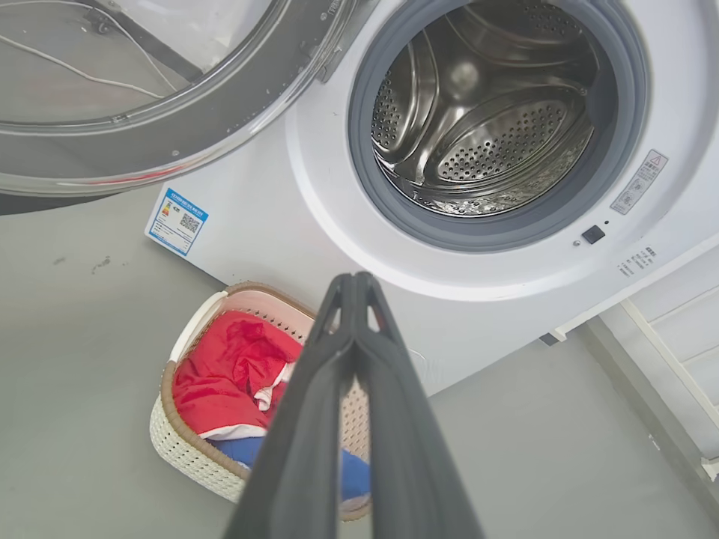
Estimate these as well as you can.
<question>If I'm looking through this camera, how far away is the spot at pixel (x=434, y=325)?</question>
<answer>The spot at pixel (x=434, y=325) sits about 617 mm away.</answer>
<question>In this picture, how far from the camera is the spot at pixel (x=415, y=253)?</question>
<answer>I'd say 555 mm.</answer>
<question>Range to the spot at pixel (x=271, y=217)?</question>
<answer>It's about 541 mm away.</answer>
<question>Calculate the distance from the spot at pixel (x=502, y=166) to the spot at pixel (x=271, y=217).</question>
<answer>567 mm or so.</answer>
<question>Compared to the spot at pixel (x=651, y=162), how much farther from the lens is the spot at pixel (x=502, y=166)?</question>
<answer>Close to 413 mm.</answer>
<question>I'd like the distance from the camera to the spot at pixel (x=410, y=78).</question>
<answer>I'd say 734 mm.</answer>
